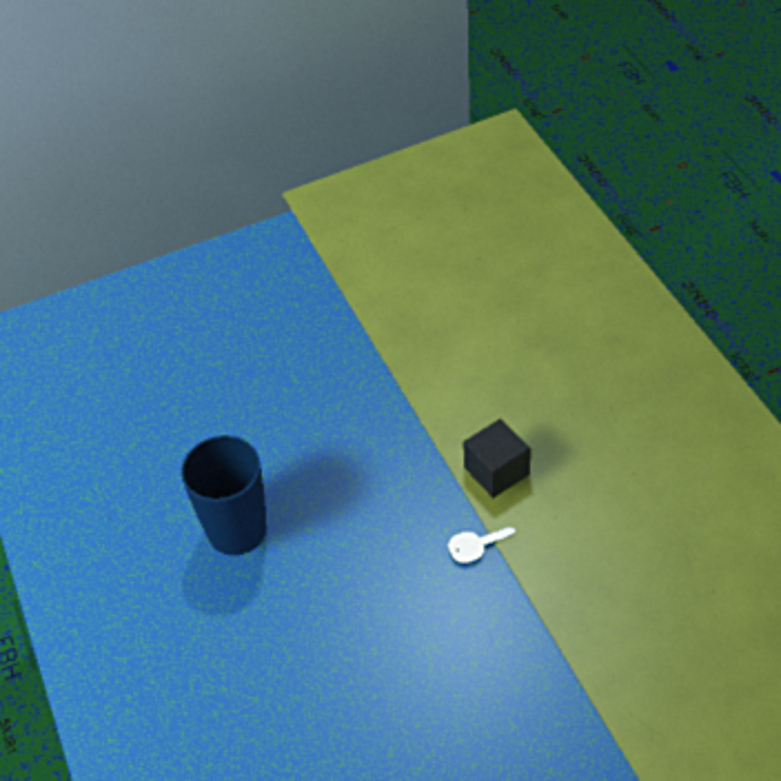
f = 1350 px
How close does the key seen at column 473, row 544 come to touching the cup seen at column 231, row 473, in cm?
14.1 cm
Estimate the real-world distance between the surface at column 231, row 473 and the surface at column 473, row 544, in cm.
19.1 cm
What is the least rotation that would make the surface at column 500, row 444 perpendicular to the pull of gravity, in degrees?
0 deg
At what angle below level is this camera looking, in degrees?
52 deg
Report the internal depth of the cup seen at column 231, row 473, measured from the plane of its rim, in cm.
7.6 cm
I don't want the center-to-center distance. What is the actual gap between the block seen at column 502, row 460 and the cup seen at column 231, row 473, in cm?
15.7 cm
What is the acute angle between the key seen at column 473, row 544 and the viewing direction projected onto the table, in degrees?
73 deg
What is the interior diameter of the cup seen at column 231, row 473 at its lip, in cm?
5.5 cm
